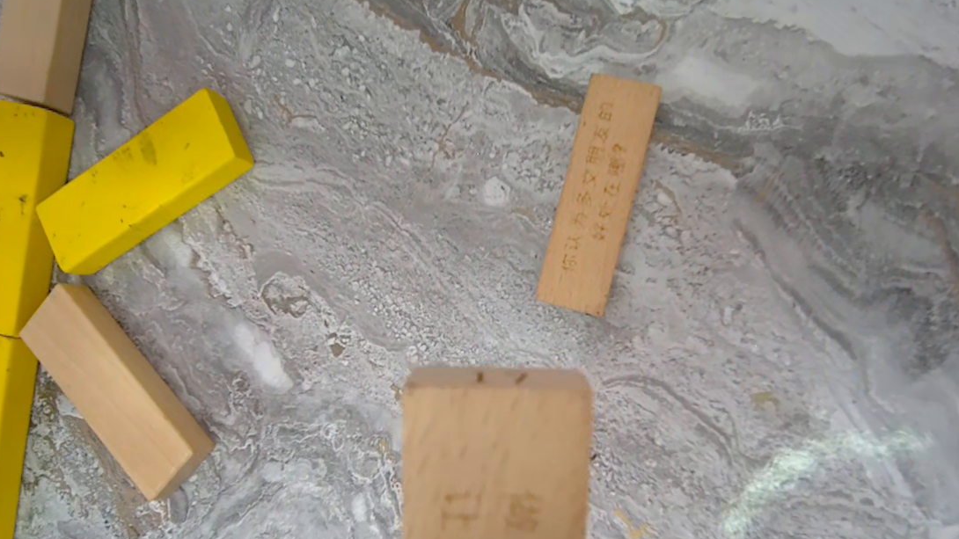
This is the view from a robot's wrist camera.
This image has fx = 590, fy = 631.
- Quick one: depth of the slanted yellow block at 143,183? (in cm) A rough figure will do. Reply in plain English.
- The distance from the camera to the slanted yellow block at 143,183 is 24 centimeters.
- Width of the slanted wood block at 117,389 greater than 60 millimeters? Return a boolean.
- false
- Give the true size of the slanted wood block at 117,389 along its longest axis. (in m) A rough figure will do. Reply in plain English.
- At full length, the slanted wood block at 117,389 measures close to 0.09 meters.
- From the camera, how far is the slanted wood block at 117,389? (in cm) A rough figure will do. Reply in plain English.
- From the lens, the slanted wood block at 117,389 is about 24 centimeters away.
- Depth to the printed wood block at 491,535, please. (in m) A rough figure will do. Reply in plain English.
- Along the camera's viewing axis, the printed wood block at 491,535 is 0.08 meters out.
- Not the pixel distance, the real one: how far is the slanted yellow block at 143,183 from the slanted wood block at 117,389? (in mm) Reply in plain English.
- From the slanted yellow block at 143,183 to the slanted wood block at 117,389 it is 78 millimeters.
